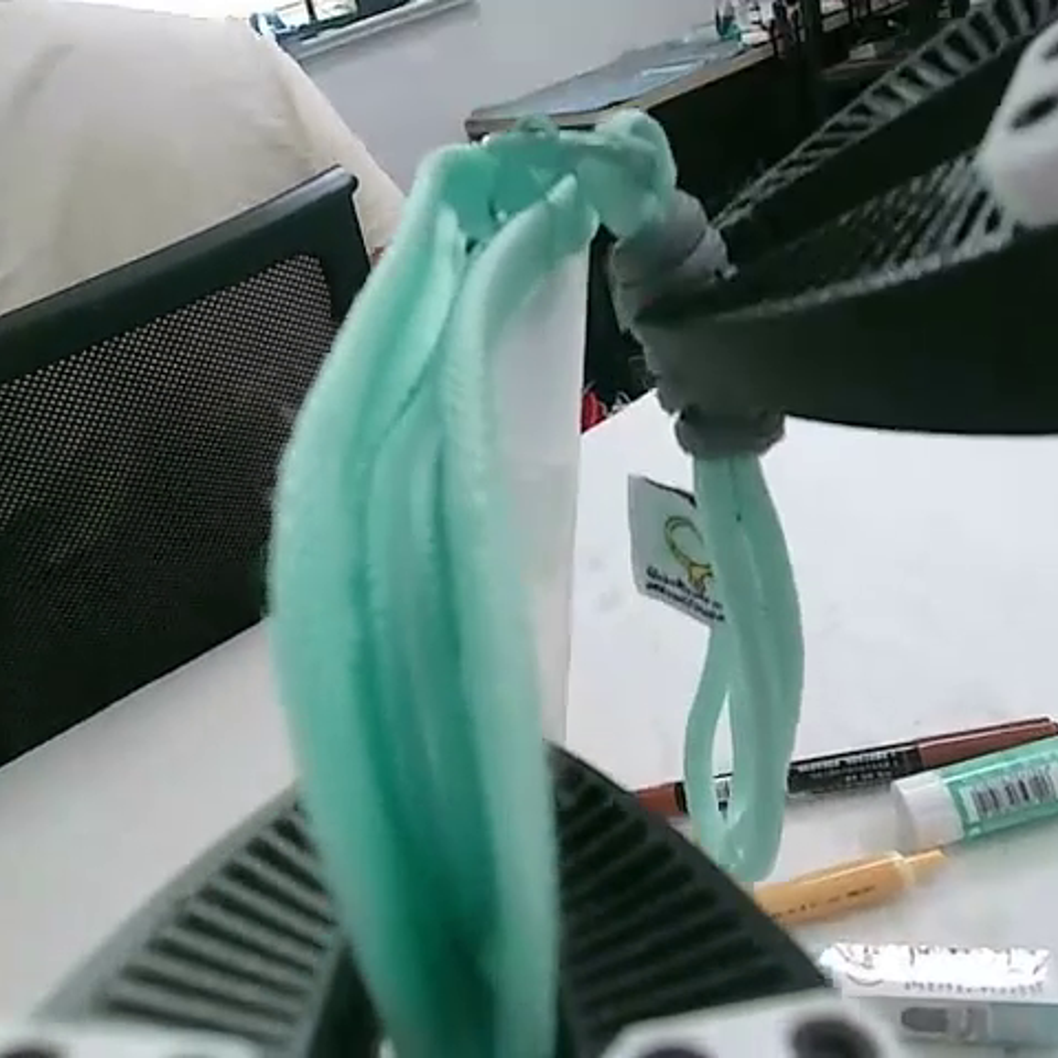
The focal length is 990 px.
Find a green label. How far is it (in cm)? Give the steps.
Location: (1041, 781)
Opposite edges: (1029, 745), (1049, 817)
Size in the image = sqrt((1049 - 1029)^2 + (817 - 745)^2) = 75 px
Physical size: about 1.9 cm
Distance from the camera = focal length * physical size / size in the image = 990 * 1.9 / 75 = 25.1 cm
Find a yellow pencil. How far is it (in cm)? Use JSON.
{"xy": [854, 889], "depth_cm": 26.8}
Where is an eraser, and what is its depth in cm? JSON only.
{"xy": [948, 984], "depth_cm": 23.3}
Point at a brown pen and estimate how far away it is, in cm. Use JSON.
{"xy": [860, 768], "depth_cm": 30.2}
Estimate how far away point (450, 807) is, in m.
0.089
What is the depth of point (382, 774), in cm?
8.9
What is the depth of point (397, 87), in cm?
229.6
